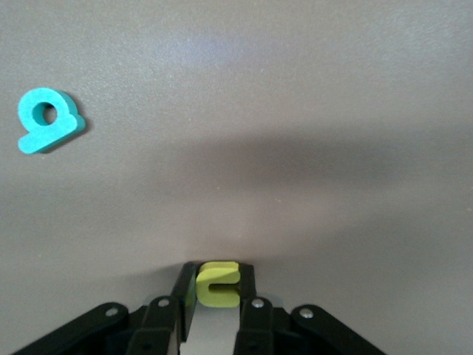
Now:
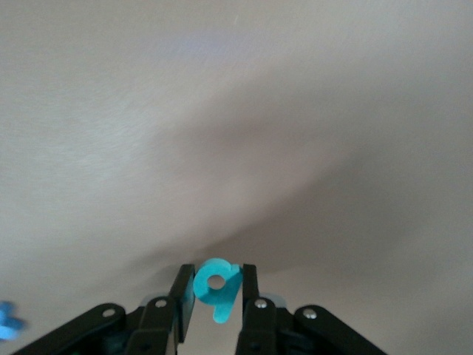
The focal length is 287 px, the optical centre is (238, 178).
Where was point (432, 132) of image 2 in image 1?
[392, 60]
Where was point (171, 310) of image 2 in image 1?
on the gripper
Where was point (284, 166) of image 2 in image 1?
[202, 29]
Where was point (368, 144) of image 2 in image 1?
[311, 43]
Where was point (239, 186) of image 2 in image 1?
[140, 33]
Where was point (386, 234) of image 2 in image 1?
[297, 165]
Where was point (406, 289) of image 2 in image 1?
[298, 242]
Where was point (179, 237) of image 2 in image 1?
[50, 71]
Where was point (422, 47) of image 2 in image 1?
out of view
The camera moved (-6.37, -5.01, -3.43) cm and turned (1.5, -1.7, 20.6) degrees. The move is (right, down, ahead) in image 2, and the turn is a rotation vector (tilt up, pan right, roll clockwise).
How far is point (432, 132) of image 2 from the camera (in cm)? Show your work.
Same point in image 1: (392, 60)
Lens distortion: small
Without the rotation = (392, 60) rotated by (-1.5, 1.7, -20.6) degrees = (350, 19)
Parallax in y = 19 - 132 = -113 px
Pixels from centre = 19 - 178 = -159 px
Depth = (focal length * move down - pixels from centre * move ahead) / parallax = (287 * (-5.01) - (-159) * (-3.43)) / (-113) = (-1437.87 - 545.37) / (-113) = -1983.24 / (-113) = 17.6 cm
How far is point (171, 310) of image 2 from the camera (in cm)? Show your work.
Same point in image 1: it moves with the camera, so can't triangulate
Depth ≈ 11.3 cm
